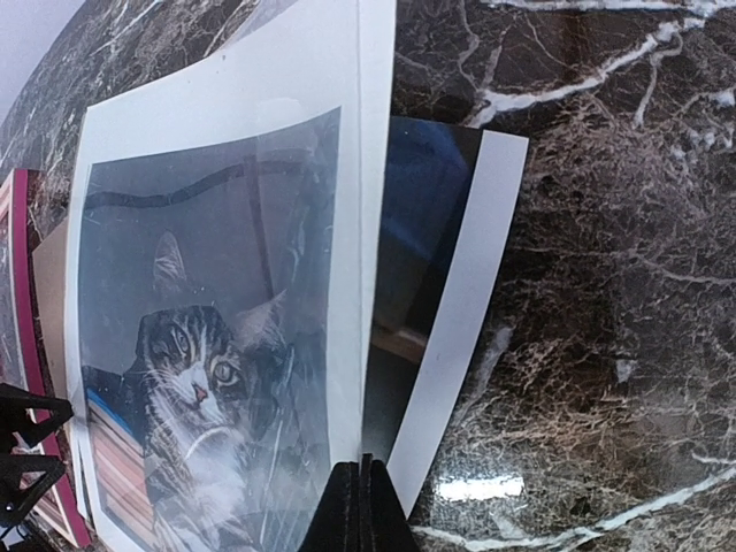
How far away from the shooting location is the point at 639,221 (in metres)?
0.106

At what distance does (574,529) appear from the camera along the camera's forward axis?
0.373 feet

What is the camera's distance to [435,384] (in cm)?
13.8

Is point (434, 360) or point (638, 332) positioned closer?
point (638, 332)

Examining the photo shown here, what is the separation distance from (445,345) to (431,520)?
0.250 ft

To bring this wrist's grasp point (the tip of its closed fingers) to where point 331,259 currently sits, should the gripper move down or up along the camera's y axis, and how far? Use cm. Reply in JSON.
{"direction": "up", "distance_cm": 5.9}

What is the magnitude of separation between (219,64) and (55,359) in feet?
0.971

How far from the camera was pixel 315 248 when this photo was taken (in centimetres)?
15.2

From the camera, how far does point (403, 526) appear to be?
0.209ft

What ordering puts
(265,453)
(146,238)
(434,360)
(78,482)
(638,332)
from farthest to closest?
(78,482), (146,238), (265,453), (434,360), (638,332)

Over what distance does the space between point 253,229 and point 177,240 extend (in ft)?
0.180

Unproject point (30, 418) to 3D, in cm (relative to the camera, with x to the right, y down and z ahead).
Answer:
(-30.7, 13.2, 26.4)

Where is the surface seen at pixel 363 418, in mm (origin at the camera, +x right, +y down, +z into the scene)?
(2, 54, 145)

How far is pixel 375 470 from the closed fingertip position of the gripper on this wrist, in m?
0.012

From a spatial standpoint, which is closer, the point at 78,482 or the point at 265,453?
the point at 265,453

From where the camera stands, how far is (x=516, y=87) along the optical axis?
122mm

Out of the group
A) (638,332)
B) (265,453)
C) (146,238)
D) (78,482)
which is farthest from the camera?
(78,482)

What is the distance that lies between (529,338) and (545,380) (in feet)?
0.052

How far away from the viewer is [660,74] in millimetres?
97

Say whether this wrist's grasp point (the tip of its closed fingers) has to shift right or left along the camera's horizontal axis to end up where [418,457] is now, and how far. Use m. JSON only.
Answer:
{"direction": "right", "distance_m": 0.023}

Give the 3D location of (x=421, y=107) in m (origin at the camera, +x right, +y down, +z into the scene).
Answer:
(0.024, -0.064, 0.138)

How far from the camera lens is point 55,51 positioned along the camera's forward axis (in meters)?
0.317

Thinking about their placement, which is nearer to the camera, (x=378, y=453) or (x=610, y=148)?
(x=610, y=148)

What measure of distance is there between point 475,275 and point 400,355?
3.9 centimetres

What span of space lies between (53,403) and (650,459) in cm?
39.4

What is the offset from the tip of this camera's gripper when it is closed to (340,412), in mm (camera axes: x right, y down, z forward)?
(-7, 1, 55)

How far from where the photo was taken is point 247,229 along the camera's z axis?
168 millimetres
